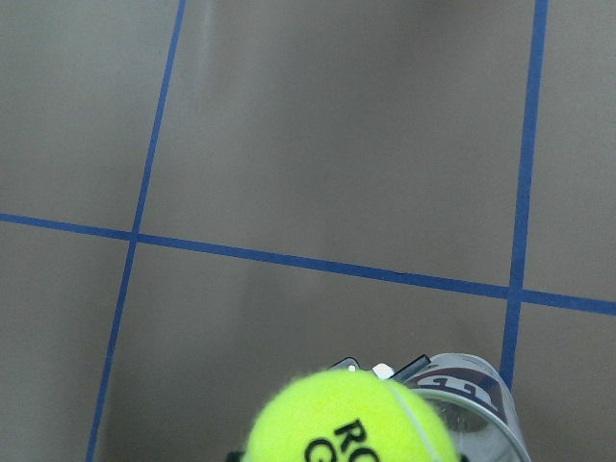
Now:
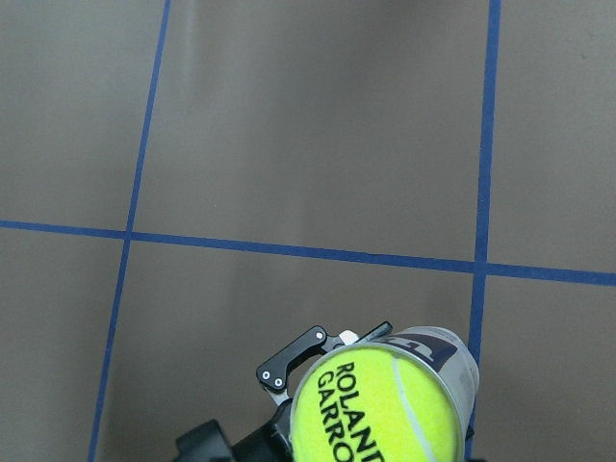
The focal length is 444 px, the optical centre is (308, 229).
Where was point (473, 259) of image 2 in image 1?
[507, 284]
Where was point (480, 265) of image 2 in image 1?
[515, 291]
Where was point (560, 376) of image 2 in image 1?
[598, 415]
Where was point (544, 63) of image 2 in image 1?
[592, 77]
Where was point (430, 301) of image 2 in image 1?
[459, 326]
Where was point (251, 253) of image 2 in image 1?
[266, 264]
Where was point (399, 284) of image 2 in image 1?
[426, 306]
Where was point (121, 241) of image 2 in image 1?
[127, 242]
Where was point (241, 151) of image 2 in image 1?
[258, 154]
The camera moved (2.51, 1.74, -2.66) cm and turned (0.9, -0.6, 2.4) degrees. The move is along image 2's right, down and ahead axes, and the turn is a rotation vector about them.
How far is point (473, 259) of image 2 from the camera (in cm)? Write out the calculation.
Match in image 1: (507, 284)
Lens distortion: small
With the camera's turn undone = (507, 284) rotated by (-0.9, 0.6, -2.4) degrees = (515, 283)
Parallax in x = 515 - 473 = 42 px
Pixels from centre = 515 - 308 = 207 px
Depth = (focal length × move right - pixels from centre × move ahead) / parallax = (444 × 2.51 - 207 × (-2.66)) / 42 = (1114.44 - (-550.62)) / 42 = 1665.06 / 42 = 39.6 cm
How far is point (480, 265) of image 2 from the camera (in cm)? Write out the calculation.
Match in image 1: (515, 291)
Lens distortion: small
With the camera's turn undone = (515, 291) rotated by (-0.9, 0.6, -2.4) degrees = (524, 290)
Parallax in x = 524 - 480 = 44 px
Pixels from centre = 524 - 308 = 216 px
Depth = (focal length × move right - pixels from centre × move ahead) / parallax = (444 × 2.51 - 216 × (-2.66)) / 44 = (1114.44 - (-574.56)) / 44 = 1689 / 44 = 38.4 cm
